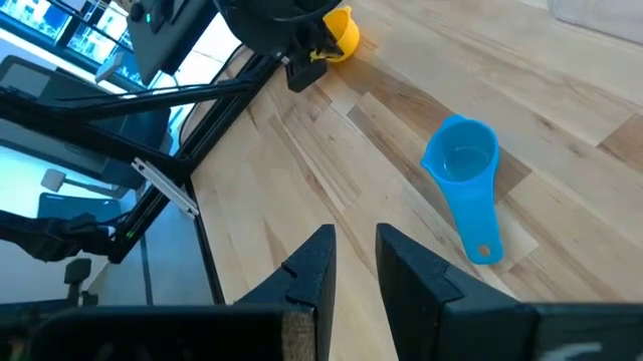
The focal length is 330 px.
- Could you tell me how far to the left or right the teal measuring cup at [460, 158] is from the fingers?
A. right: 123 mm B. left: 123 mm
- A
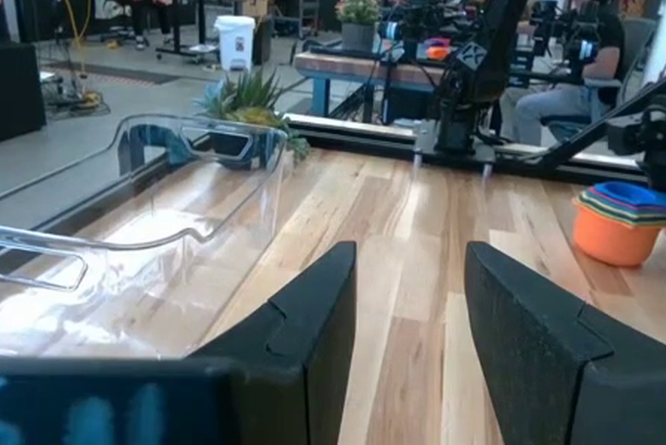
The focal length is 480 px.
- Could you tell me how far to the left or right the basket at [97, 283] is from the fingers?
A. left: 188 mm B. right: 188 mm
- A
